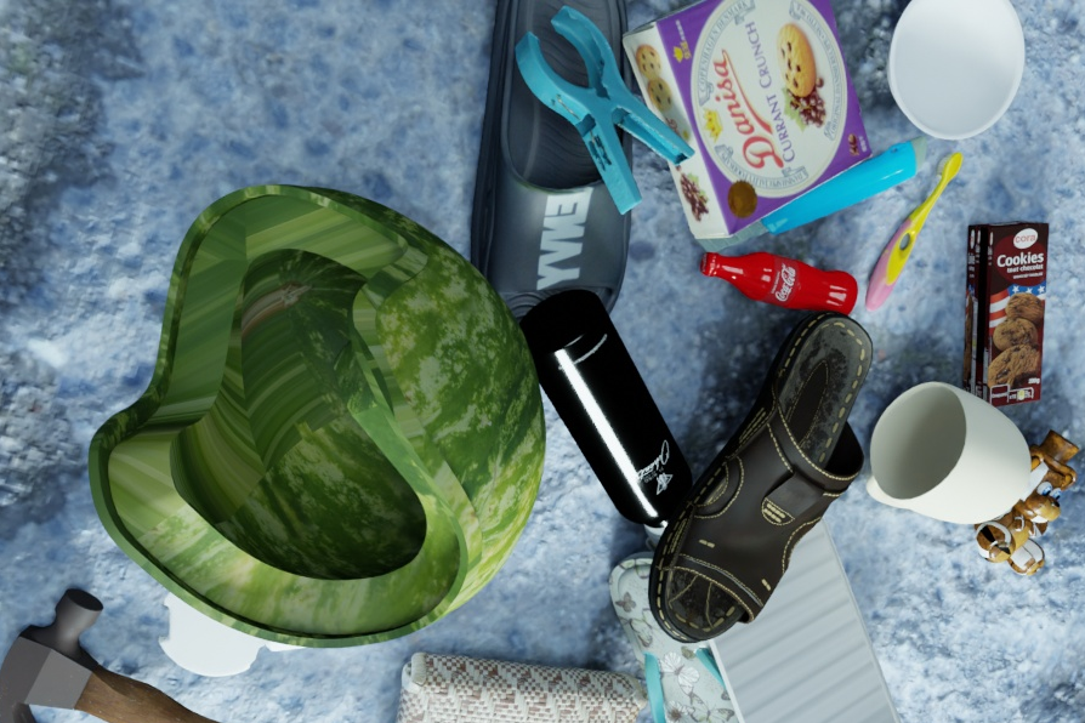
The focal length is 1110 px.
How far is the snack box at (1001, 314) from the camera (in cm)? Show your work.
Edges: (1009, 222), (1002, 406)
Actual size across the view ≈ 14.5 cm
Size in pixels = sqrt((1009 - 1002)^2 + (406 - 222)^2) = 184 px
Distance from the camera = focal length * actual size / size in pixels = 1110 * 14.5 / 184 = 87.5 cm
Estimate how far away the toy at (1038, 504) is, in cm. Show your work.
Edges: (1053, 430), (1004, 562)
Actual size across the view ≈ 11.6 cm
Size in pixels = sqrt((1053 - 1004)^2 + (562 - 430)^2) = 141 px
Distance from the camera = focal length * actual size / size in pixels = 1110 * 11.6 / 141 = 91.3 cm
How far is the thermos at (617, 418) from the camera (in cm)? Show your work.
Edges: (546, 298), (664, 525)
Actual size across the view ≈ 17.8 cm
Size in pixels = sqrt((664 - 546)^2 + (525 - 298)^2) = 256 px
Distance from the camera = focal length * actual size / size in pixels = 1110 * 17.8 / 256 = 77.2 cm
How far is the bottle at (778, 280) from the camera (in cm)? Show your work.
Edges: (700, 261), (856, 300)
Actual size across the view ≈ 11.7 cm
Size in pixels = sqrt((856 - 700)^2 + (300 - 261)^2) = 161 px
Distance from the camera = focal length * actual size / size in pixels = 1110 * 11.7 / 161 = 80.7 cm
